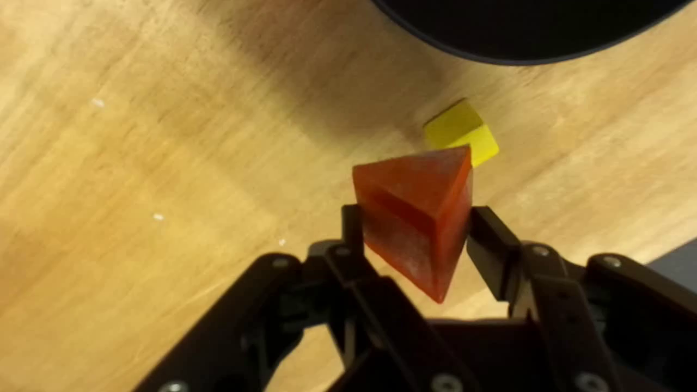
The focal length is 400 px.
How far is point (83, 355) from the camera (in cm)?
30.5
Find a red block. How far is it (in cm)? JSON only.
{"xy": [405, 209], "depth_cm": 13.6}
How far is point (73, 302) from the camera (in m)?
0.274
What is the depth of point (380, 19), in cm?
19.2
